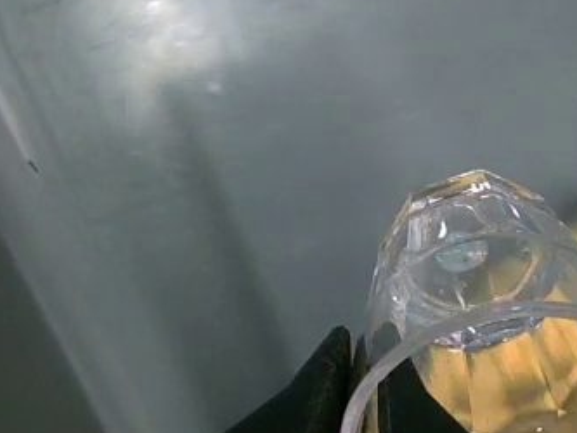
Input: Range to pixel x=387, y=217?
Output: 9.7 inches.
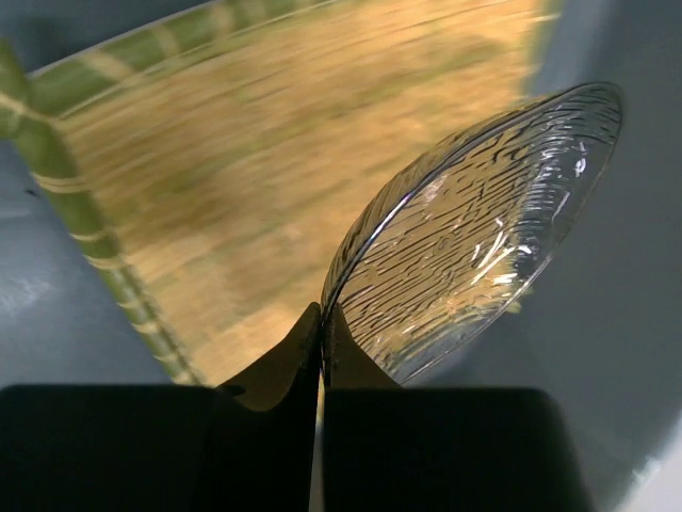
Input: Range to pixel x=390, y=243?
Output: 5.6 inches.
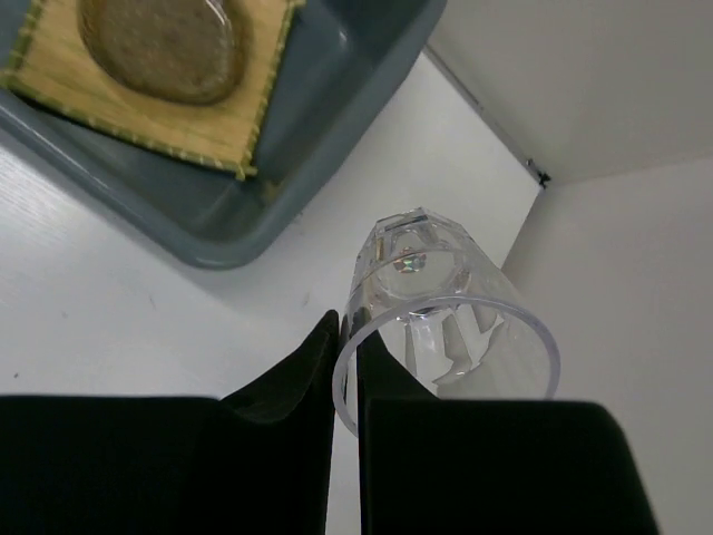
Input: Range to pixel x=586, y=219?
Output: 24.2 inches.
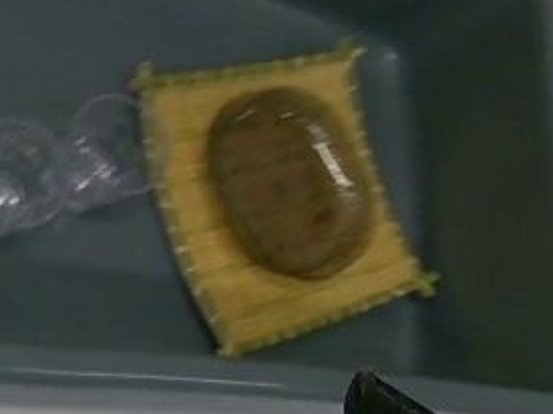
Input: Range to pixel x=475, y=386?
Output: 19.6 inches.
